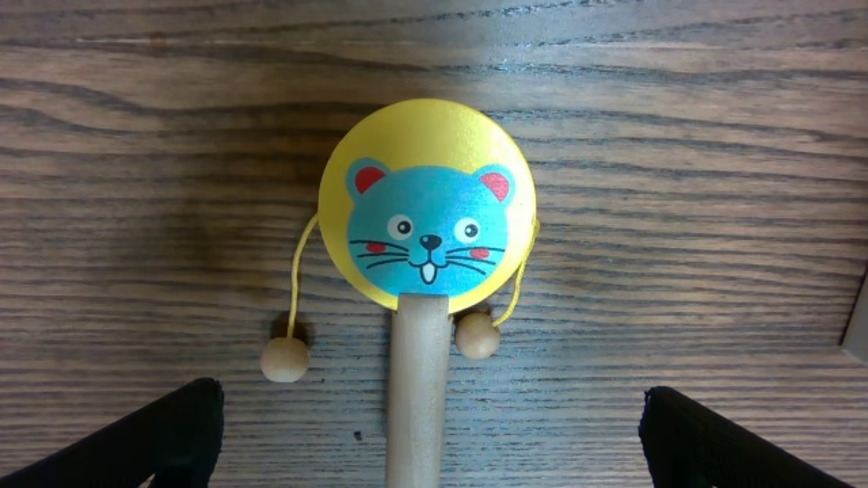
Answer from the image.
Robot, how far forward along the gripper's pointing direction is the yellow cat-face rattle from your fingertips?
approx. 22 millimetres

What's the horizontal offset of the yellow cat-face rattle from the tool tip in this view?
left by 1 millimetre

